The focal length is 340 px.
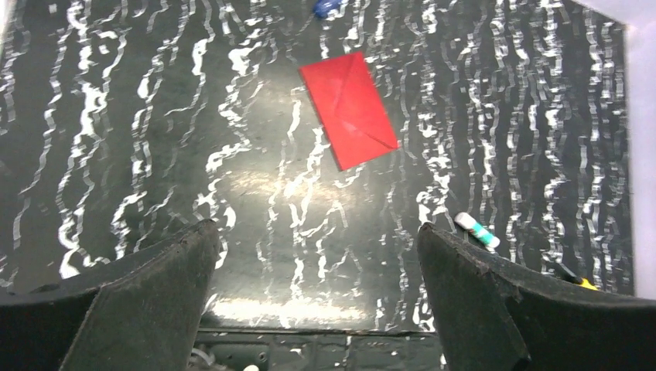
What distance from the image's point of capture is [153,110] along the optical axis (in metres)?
0.419

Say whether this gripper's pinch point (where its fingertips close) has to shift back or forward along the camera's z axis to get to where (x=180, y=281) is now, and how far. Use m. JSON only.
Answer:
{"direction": "back", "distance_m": 0.040}

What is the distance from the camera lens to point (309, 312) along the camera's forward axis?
0.454 meters

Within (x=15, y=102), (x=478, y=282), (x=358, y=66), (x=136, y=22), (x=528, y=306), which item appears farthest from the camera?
(x=358, y=66)

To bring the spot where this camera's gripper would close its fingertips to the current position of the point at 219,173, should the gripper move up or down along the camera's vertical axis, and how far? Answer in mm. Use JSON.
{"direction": "up", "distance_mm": 38}

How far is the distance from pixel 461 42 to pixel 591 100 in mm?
348

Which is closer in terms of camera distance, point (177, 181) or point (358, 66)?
point (177, 181)

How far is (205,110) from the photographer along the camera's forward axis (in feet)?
1.445

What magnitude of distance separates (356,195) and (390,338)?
0.711 ft

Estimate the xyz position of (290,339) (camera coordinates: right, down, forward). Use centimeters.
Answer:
(-4.2, 20.1, 44.3)

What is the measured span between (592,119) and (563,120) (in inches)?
3.52

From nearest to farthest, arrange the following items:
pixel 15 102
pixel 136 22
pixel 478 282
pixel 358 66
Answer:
pixel 478 282, pixel 15 102, pixel 136 22, pixel 358 66

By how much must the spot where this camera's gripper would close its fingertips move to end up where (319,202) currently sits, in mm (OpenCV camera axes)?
(-2, 2, 328)

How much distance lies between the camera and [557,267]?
616 millimetres

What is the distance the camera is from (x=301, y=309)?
45.1 centimetres

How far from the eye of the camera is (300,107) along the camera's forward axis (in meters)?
0.485

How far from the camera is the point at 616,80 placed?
74.4cm

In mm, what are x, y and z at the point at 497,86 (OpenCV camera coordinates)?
(327, -192, 620)

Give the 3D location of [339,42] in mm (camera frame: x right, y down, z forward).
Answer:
(27, -229, 519)

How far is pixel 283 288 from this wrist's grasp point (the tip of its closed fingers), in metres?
0.323

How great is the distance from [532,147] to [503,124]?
0.078 meters

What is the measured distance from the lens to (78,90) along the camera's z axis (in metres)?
0.394

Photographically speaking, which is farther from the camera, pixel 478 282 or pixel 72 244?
pixel 72 244

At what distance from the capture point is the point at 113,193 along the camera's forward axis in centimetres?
39.4

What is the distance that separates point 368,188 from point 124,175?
0.327 metres

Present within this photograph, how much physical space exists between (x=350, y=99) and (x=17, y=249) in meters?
0.452

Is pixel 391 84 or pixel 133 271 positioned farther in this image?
pixel 391 84
